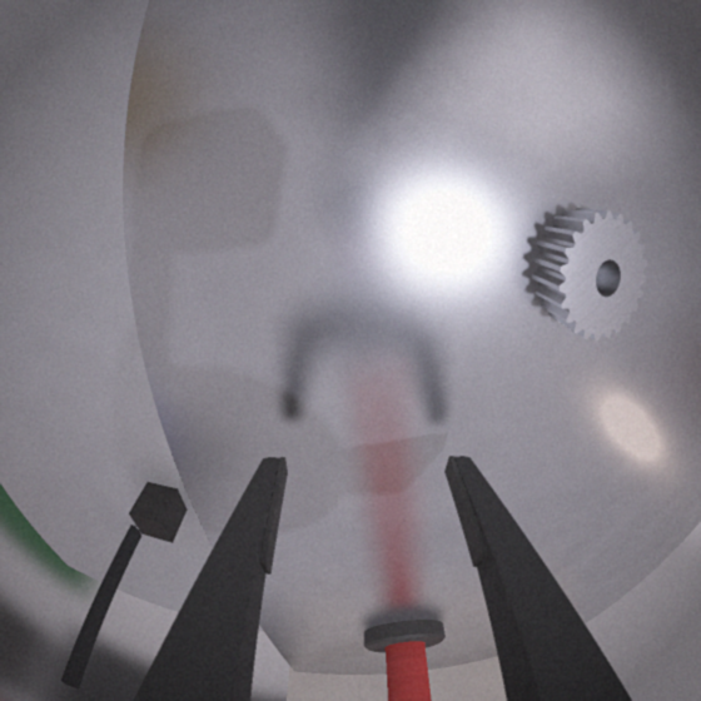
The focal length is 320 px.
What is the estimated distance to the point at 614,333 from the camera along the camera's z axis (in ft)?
0.346

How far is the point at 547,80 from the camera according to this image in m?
0.066

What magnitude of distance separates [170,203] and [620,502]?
32.8cm

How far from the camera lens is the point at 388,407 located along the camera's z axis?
119 mm

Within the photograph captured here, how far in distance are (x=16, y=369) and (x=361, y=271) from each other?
2372mm

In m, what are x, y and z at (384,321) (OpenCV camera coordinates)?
(0.011, -0.010, 0.105)

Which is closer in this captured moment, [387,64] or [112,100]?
[387,64]

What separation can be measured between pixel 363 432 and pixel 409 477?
0.036 metres

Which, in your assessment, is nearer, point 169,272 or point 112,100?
point 169,272

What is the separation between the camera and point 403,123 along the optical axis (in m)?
0.078

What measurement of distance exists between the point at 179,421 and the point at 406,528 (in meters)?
0.130

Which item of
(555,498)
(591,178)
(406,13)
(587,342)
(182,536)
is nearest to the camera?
(406,13)

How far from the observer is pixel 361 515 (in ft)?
0.486

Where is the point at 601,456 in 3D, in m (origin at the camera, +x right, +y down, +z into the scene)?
(0.147, 0.062, 0.137)

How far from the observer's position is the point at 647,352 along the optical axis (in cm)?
10.9

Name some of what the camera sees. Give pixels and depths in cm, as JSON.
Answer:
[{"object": "gear", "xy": [582, 268], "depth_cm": 7.8}]

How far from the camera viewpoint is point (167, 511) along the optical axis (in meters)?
1.335

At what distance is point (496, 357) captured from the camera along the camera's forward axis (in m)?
0.110
